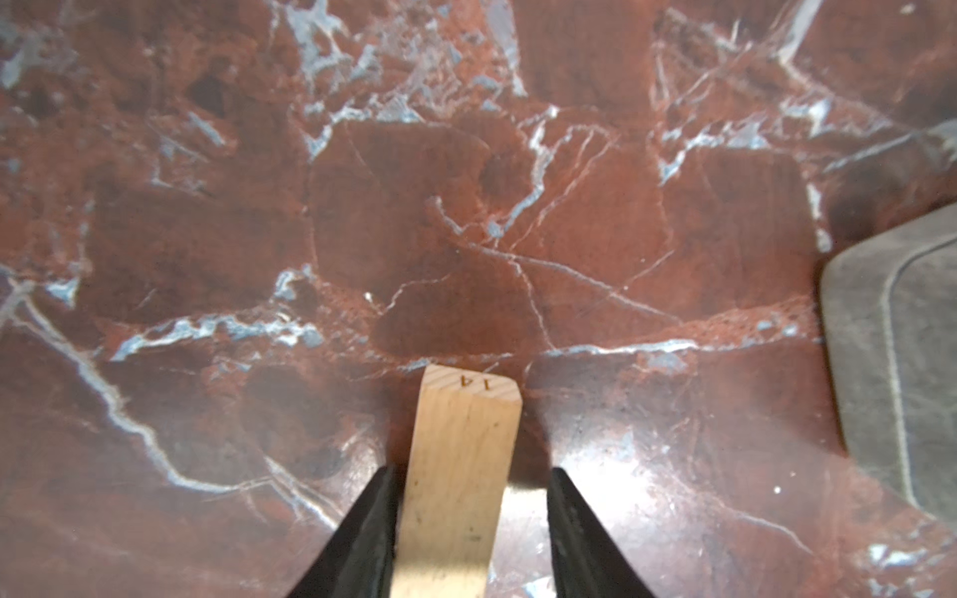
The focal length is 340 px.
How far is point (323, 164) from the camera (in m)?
0.084
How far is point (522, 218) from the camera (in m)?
0.088
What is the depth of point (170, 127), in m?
0.082
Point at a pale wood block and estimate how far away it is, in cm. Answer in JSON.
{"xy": [470, 403], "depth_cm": 7.8}
